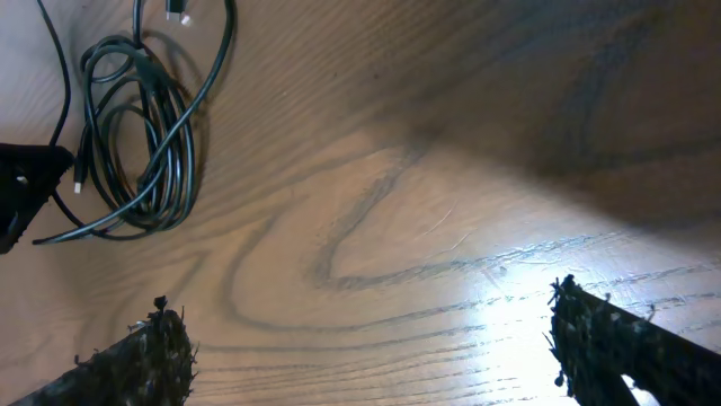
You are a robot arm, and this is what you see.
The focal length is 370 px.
Question: From the tips of the fingers, how far forward along the approach axis is the coil located at (136, 148) in centimetres?
Answer: about 21.9 cm

Question: Is the coil located at (136, 148) left or right of the gripper, and by how much in centimetres?
Answer: left by 18.4 cm

